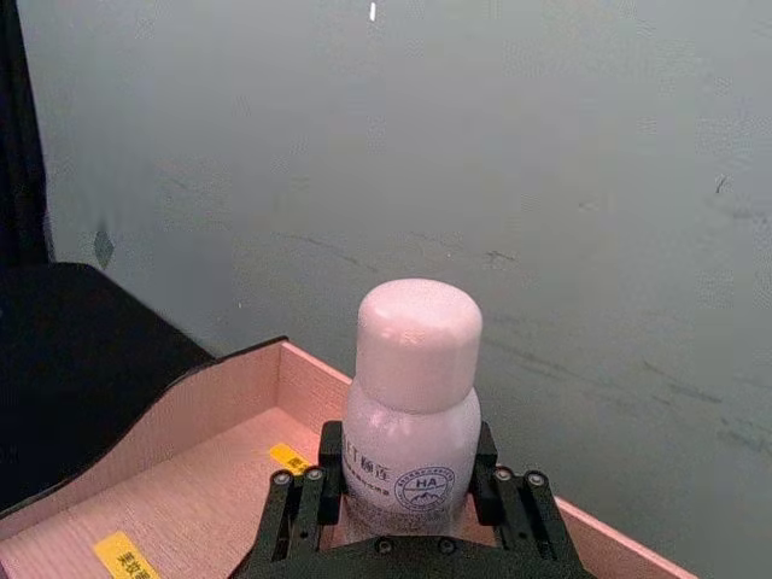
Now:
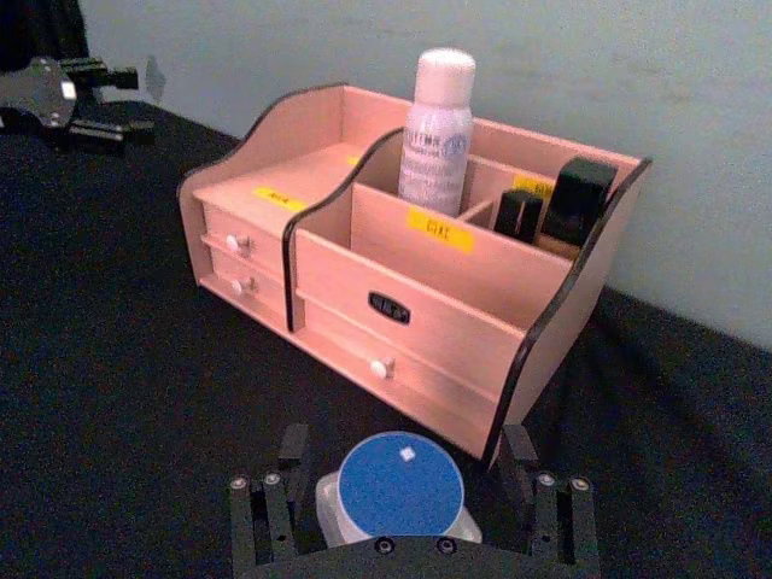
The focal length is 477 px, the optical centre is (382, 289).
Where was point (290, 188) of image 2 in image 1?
[160, 537]
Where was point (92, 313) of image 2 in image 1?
out of view
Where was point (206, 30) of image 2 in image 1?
[159, 214]
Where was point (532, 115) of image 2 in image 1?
[534, 404]
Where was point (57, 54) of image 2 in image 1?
[11, 211]
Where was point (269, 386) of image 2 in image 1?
out of view
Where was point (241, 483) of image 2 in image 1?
on the gripper
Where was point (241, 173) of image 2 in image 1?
[99, 490]
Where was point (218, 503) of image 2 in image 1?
out of view
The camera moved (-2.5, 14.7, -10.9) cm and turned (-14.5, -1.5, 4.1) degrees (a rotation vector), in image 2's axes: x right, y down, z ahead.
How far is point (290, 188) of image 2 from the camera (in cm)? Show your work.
Match in image 1: (160, 537)
Lens distortion: small
With the camera's turn undone = (160, 537) rotated by (14.5, 1.5, -4.1) degrees = (207, 410)
Shift in y = 410 - 188 = 222 px
Pixels from centre = 410 - 289 = 121 px
Depth = (focal length · move down - pixels from centre · move ahead) / shift = (477 · 14.7 - 121 · (-10.9)) / 222 = (7011.9 - (-1318.9)) / 222 = 8330.8 / 222 = 37.5 cm
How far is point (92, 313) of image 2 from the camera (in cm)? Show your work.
Match in image 1: out of view, so can't triangulate
Depth ≈ 36.4 cm
